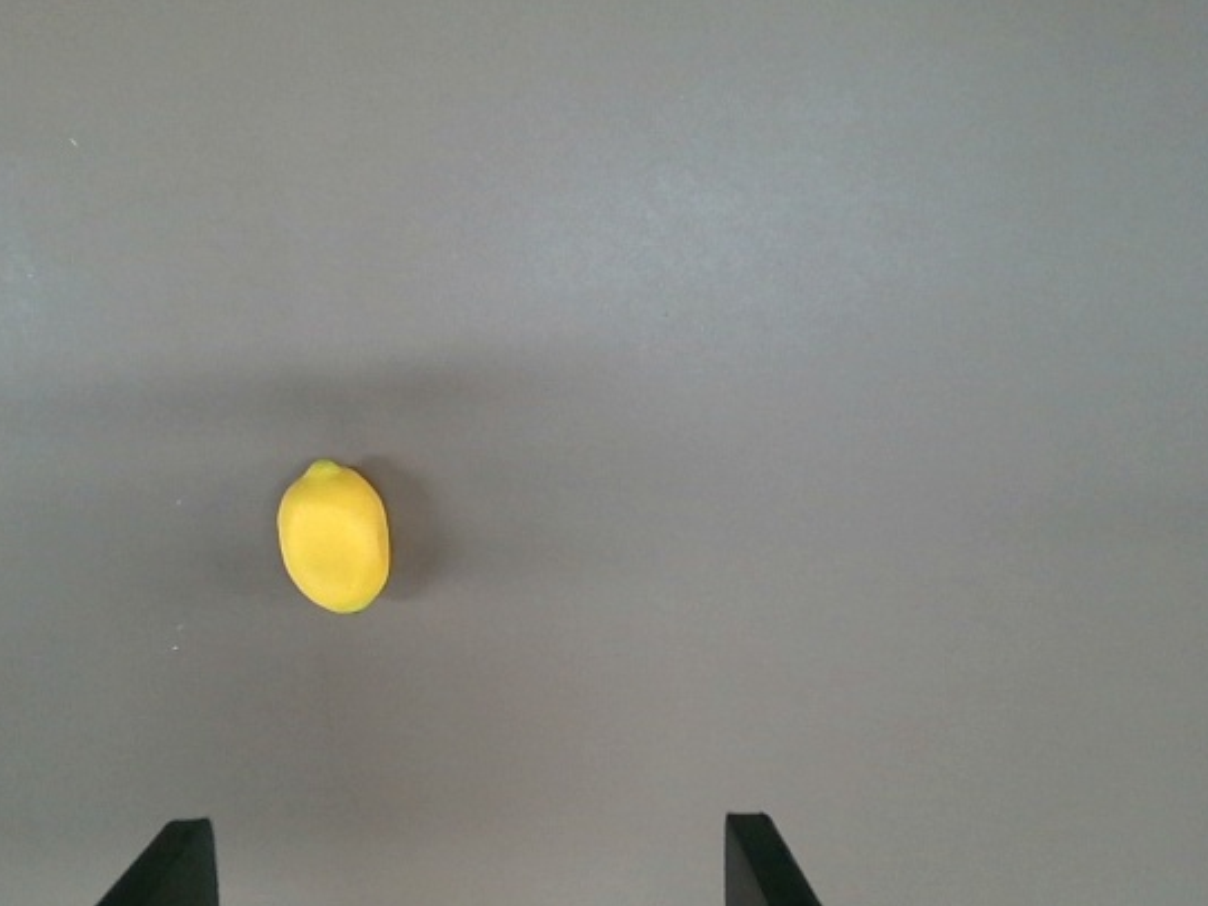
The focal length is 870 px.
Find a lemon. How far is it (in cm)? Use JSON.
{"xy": [331, 507], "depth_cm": 48.1}
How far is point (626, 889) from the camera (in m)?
0.591
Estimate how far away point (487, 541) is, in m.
0.535
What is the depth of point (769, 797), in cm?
57.1
